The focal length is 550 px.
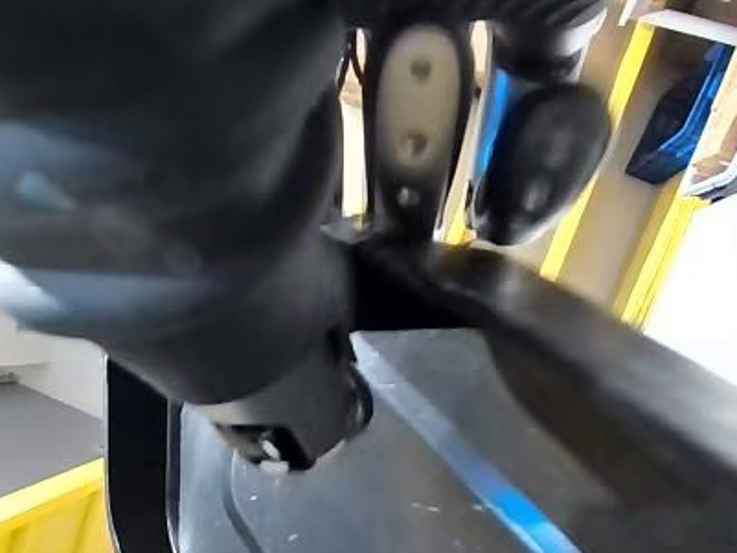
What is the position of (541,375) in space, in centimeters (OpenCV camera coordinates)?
(2.5, 1.5, 8.0)

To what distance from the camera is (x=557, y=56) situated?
0.082 meters

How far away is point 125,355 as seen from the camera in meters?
0.066

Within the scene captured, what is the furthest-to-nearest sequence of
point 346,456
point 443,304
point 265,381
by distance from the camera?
point 346,456 > point 443,304 > point 265,381

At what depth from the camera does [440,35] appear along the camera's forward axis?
0.083 m

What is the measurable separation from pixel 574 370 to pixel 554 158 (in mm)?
38

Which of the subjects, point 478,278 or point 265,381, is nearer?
point 265,381

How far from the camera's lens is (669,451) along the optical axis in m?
0.070

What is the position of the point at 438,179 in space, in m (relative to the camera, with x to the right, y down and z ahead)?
(0.013, -0.018, 0.104)

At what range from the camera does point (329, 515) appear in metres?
0.138

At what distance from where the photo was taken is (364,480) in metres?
0.128

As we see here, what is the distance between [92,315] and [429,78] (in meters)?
0.061

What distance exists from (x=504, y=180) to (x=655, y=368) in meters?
0.040

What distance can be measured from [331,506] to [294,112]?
0.352 ft

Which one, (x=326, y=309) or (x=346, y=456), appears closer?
(x=326, y=309)

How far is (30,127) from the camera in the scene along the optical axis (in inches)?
2.11

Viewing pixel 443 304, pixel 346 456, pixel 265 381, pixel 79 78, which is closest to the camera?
pixel 79 78

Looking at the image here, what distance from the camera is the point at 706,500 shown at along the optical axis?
6.8cm

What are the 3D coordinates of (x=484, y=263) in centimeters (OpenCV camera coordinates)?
(2.1, -0.2, 10.3)

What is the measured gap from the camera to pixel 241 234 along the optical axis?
6.3 centimetres
